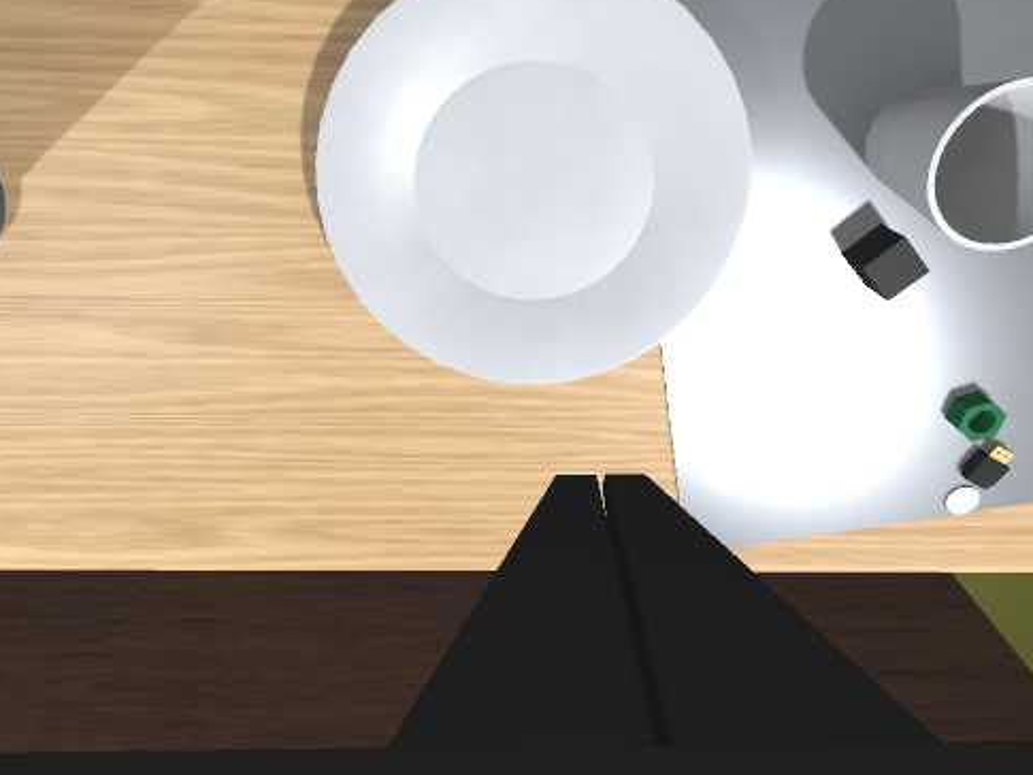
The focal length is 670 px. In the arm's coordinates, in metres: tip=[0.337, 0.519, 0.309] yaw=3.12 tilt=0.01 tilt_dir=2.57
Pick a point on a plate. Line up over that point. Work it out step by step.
Plate: at (533, 167)
Spot straight below the gripper: (535, 149)
Gap right in the picture ~ -0.002 m
Gap up in the picture ~ -0.009 m
Picture right, in the arm's axes = (cos(yaw), sin(yaw)) = (cos(3.12), sin(3.12)) = (-1.000, 0.022)
Picture up, in the arm's axes = (-sin(yaw), cos(yaw)) = (-0.022, -1.000)
Move = gap right * picture right + gap up * picture up = -0.002 * (-1.000, 0.022) + (-0.009) * (-0.022, -1.000) = (0.002, 0.009) m
New position = tip + move = (0.337, 0.519) + (0.002, 0.009) = (0.339, 0.528) m
Distance to move = sqrt(0.002**2 + 0.009**2) = 0.009 m
Lined up already (within 0.02 m)? 0.009 < 0.02, so yes
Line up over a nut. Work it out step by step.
Nut: at (980, 422)
Spot straight below the gripper: (535, 149)
Gap right in the picture ~ 0.278 m
Gap up in the picture ~ -0.172 m
Picture right, in the arm's axes = (cos(yaw), sin(yaw)) = (cos(3.12), sin(3.12)) = (-1.000, 0.022)
Picture up, in the arm's axes = (-sin(yaw), cos(yaw)) = (-0.022, -1.000)
Move = gap right * picture right + gap up * picture up = 0.278 * (-1.000, 0.022) + (-0.172) * (-0.022, -1.000) = (-0.274, 0.178) m
New position = tip + move = (0.337, 0.519) + (-0.274, 0.178) = (0.063, 0.697) m
Distance to move = sqrt((-0.274)**2 + 0.178**2) = 0.327 m
Lined up already (within 0.02 m)? 0.327 >= 0.02, so no
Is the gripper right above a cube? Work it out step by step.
Cube: at (884, 262)
Spot straight below the gripper: (535, 149)
Gap right in the picture ~ 0.184 m
Gap up in the picture ~ -0.058 m
Picture right, in the arm's axes = (cos(yaw), sin(yaw)) = (cos(3.12), sin(3.12)) = (-1.000, 0.022)
Picture up, in the arm's axes = (-sin(yaw), cos(yaw)) = (-0.022, -1.000)
Move = gap right * picture right + gap up * picture up = 0.184 * (-1.000, 0.022) + (-0.058) * (-0.022, -1.000) = (-0.183, 0.062) m
New position = tip + move = (0.337, 0.519) + (-0.183, 0.062) = (0.154, 0.581) m
Distance to move = sqrt((-0.183)**2 + 0.062**2) = 0.193 m
Lined up (within 0.02 m)? 0.193 >= 0.02, so no
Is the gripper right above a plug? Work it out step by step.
Plug: at (987, 467)
Spot straight below the gripper: (535, 149)
Gap right in the picture ~ 0.285 m
Gap up in the picture ~ -0.202 m
Picture right, in the arm's axes = (cos(yaw), sin(yaw)) = (cos(3.12), sin(3.12)) = (-1.000, 0.022)
Picture up, in the arm's axes = (-sin(yaw), cos(yaw)) = (-0.022, -1.000)
Move = gap right * picture right + gap up * picture up = 0.285 * (-1.000, 0.022) + (-0.202) * (-0.022, -1.000) = (-0.281, 0.208) m
New position = tip + move = (0.337, 0.519) + (-0.281, 0.208) = (0.056, 0.727) m
Distance to move = sqrt((-0.281)**2 + 0.208**2) = 0.350 m
Lined up (within 0.02 m)? 0.350 >= 0.02, so no
